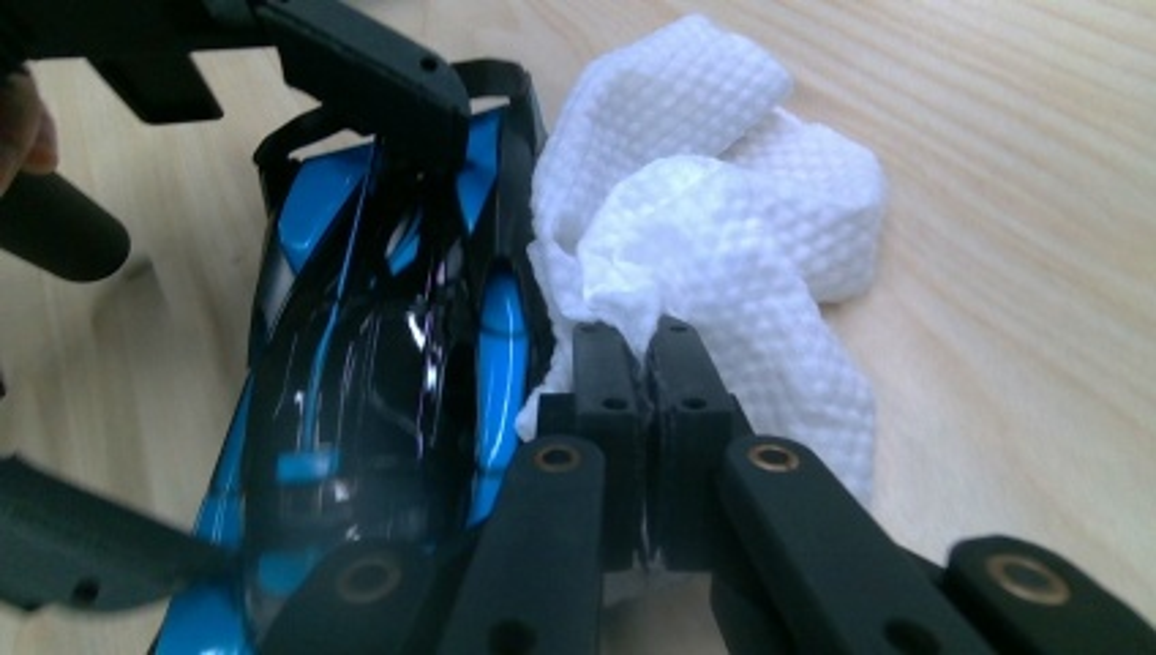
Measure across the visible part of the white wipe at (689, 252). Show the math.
True span ≈ 5.7 cm
Endpoints: (532, 243), (873, 264)
Span in pixels = √((873 − 532)² + (264 − 243)²) = 342 px
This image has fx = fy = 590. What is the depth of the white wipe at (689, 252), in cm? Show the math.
Depth = focal length × true span / span in pixels = 590 × 5.7 / 342 = 9.8 cm
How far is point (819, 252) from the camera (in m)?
0.097
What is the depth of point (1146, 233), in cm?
10.1
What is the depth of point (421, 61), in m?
0.104
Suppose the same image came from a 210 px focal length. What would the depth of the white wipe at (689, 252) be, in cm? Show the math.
Depth = focal length × true span / span in pixels = 210 × 5.7 / 342 = 3.5 cm
